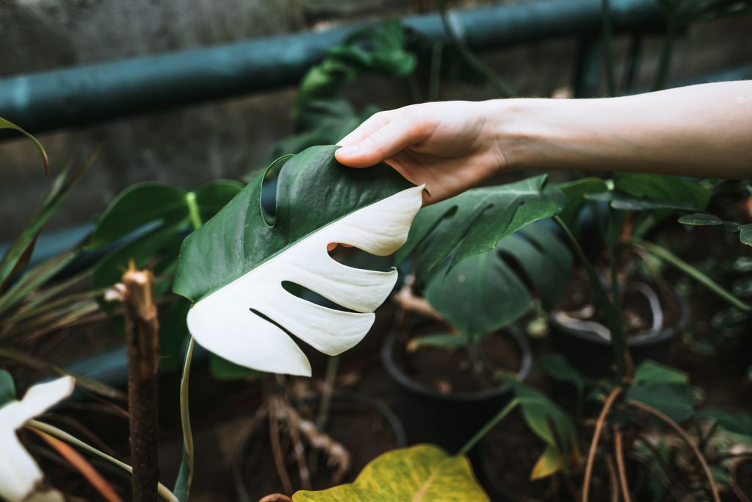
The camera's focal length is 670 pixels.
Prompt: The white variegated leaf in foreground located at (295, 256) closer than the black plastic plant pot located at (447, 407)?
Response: Yes.

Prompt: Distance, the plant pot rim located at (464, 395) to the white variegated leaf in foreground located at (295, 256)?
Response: Around 18.2 inches.

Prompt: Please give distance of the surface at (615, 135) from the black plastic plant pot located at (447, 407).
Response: Around 17.8 inches.

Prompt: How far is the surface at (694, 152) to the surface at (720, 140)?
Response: Around 0.8 inches.

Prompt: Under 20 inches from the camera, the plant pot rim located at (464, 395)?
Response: No.

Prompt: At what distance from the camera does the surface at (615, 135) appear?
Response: Around 20.3 inches.

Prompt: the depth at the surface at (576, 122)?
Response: Around 20.6 inches.

